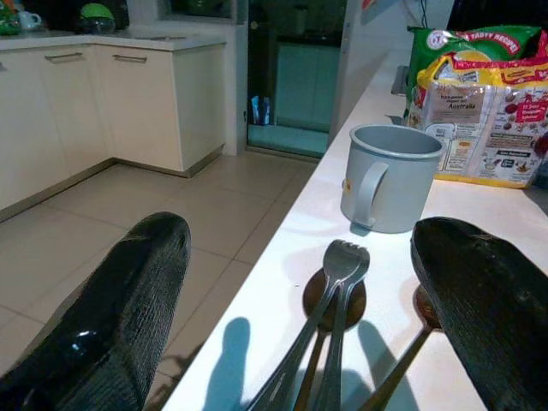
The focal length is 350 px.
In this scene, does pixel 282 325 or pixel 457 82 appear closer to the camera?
pixel 282 325

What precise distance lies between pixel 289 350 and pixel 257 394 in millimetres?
31

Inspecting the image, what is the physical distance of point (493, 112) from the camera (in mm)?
373

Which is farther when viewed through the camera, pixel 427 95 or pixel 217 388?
pixel 427 95

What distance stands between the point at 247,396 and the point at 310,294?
80mm

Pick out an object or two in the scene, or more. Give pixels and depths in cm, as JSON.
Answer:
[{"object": "cutlery", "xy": [335, 344], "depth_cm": 20.6}, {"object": "fork", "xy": [330, 295], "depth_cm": 22.9}, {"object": "upright grey mug", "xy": [387, 175], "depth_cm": 28.1}]

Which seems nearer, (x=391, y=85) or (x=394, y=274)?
(x=394, y=274)

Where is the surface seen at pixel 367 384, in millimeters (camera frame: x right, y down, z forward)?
(51, 98, 187)

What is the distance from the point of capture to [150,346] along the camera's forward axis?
0.07 meters

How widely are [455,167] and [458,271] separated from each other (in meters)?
0.38

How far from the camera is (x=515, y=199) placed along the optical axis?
386 millimetres

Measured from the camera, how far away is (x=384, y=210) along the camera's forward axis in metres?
0.30

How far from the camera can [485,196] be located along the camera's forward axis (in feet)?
1.28

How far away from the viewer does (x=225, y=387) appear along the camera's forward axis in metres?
0.18

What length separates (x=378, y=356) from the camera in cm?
20.3

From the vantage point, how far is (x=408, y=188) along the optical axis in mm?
287

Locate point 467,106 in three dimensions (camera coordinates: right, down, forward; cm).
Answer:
(21.3, -10.4, 37.8)

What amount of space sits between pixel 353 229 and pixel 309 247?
52 millimetres
